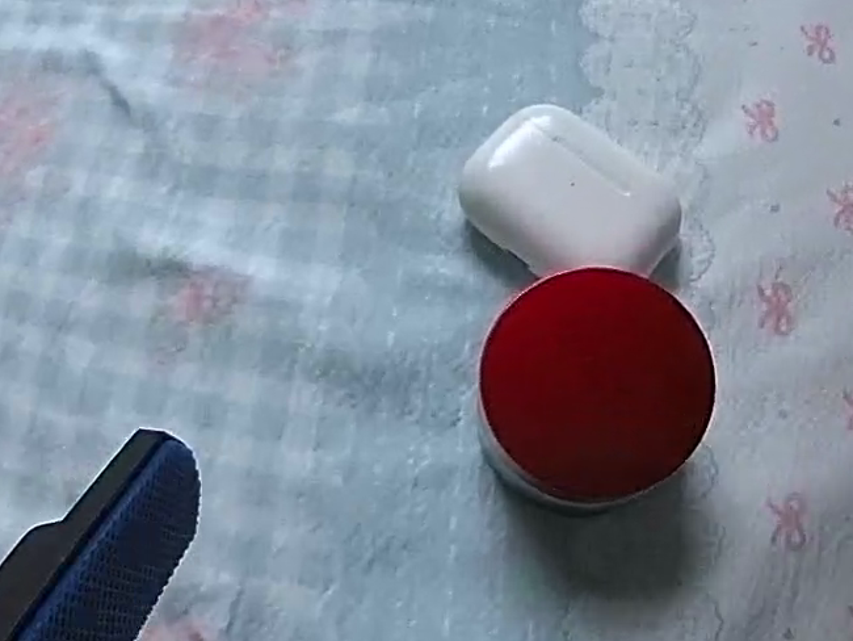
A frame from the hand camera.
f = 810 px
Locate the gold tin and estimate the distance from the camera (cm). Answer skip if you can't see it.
skip
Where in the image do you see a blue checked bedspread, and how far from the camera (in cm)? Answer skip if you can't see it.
(146, 67), 26.3 cm
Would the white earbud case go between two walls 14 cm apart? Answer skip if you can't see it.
Yes.
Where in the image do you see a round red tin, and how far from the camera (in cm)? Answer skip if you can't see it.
(599, 382), 18.5 cm
